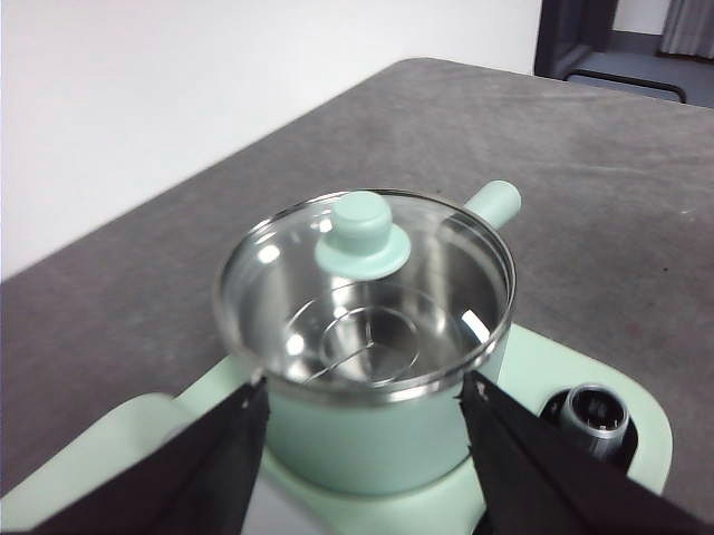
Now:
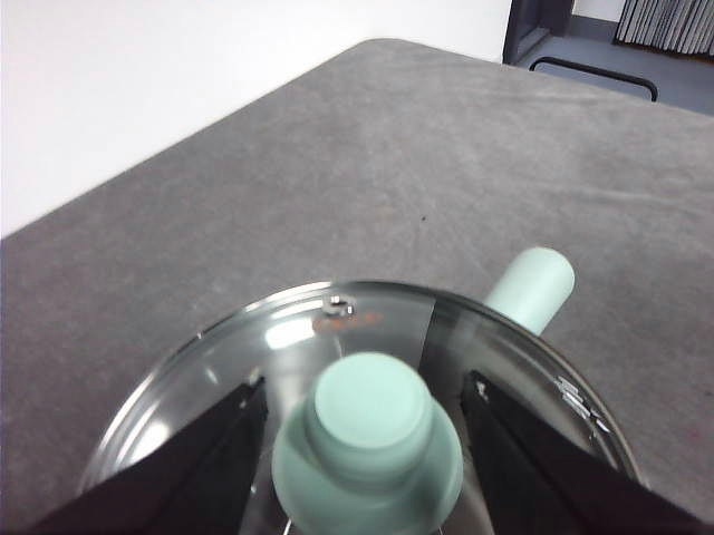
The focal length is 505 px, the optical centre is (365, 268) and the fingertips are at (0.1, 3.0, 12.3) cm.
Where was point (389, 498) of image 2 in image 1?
[371, 256]
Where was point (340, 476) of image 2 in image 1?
[346, 238]
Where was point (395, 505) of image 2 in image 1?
[374, 259]
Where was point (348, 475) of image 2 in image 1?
[349, 236]
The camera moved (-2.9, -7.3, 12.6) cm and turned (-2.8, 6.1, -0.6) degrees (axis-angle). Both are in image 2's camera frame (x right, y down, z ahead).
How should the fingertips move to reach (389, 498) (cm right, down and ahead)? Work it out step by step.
Match in image 1: (371, 256)
Lens distortion: small
With the camera's turn undone = (371, 256) rotated by (2.8, -6.1, 0.6) degrees = (317, 231)
Disparity in y = 231 - 498 = -267 px
Pixels from centre = 231 - 268 = -37 px
Depth = (focal length * move down - pixels from centre * move ahead) / disparity = (505 * (-7.3) - (-37) * 12.6) / (-267) = (-3686.5 - (-466.2)) / (-267) = -3220.3 / (-267) = 12.1 cm
Right of the camera = (x - centre x) * depth / focal length = (389 - 365) * 12.1 / 505 = 0.6 cm
Down from the camera = (y - centre y) * depth / focal length = (498 - 268) * 12.1 / 505 = 5.5 cm
From the fingertips = (right, down, depth) - fingertips = (0.6, 5.5, 12.1) - (0.1, 3.0, 12.3) = (0.5, 2.5, -0.2) cm
Is that point where the fingertips would close? no
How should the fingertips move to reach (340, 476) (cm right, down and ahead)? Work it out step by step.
Match in image 1: (346, 238)
Lens distortion: small
With the camera's turn undone = (346, 238) rotated by (2.8, -6.1, 0.6) degrees = (292, 212)
Disparity in y = 212 - 476 = -264 px
Pixels from centre = 212 - 268 = -56 px
Depth = (focal length * move down - pixels from centre * move ahead) / disparity = (505 * (-7.3) - (-56) * 12.6) / (-264) = (-3686.5 - (-705.6)) / (-264) = -2980.9 / (-264) = 11.3 cm
Right of the camera = (x - centre x) * depth / focal length = (340 - 365) * 11.3 / 505 = -0.6 cm
Down from the camera = (y - centre y) * depth / focal length = (476 - 268) * 11.3 / 505 = 4.7 cm
From the fingertips = (right, down, depth) - fingertips = (-0.6, 4.7, 11.3) - (0.1, 3.0, 12.3) = (-0.7, 1.7, -1.0) cm
Is that point where the fingertips would close? maybe
